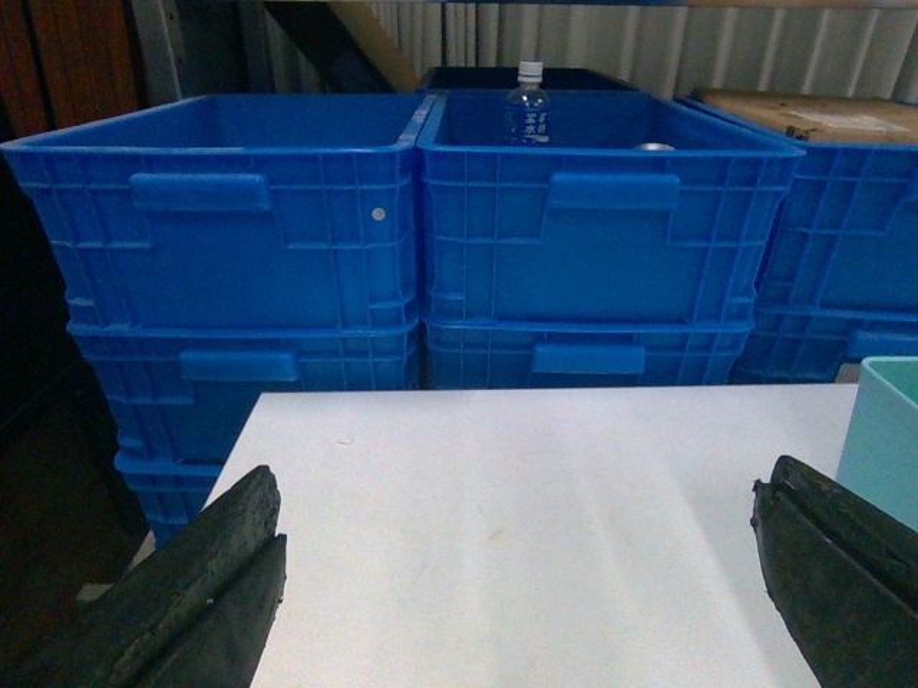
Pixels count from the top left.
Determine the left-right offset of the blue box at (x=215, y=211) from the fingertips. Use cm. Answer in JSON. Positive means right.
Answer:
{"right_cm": -20.6}
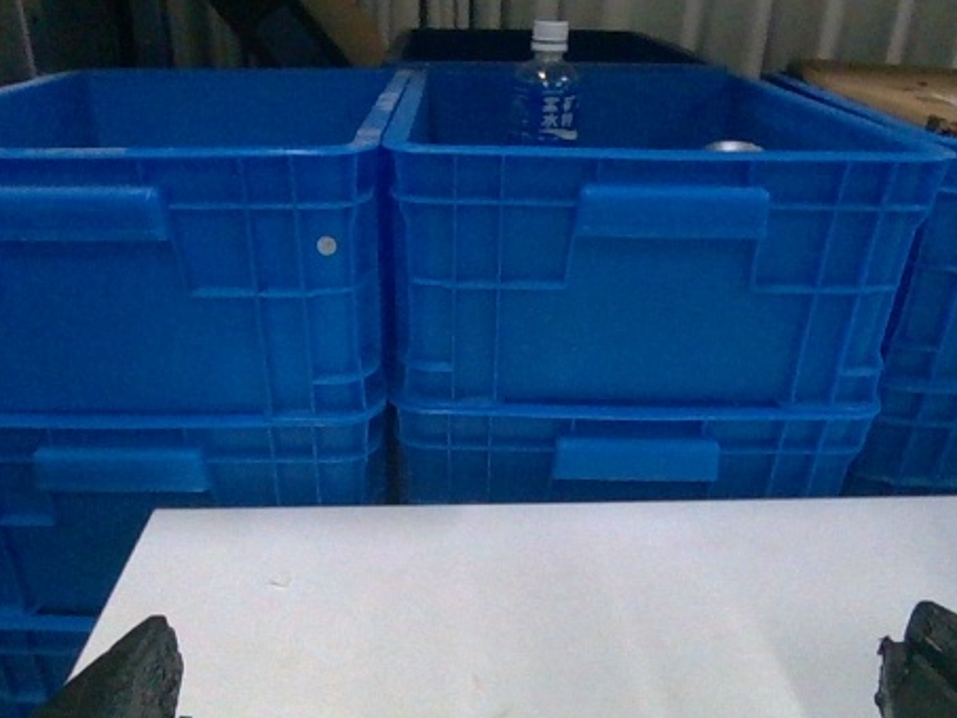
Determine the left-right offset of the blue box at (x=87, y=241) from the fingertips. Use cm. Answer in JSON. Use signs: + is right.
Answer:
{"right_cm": -20.6}
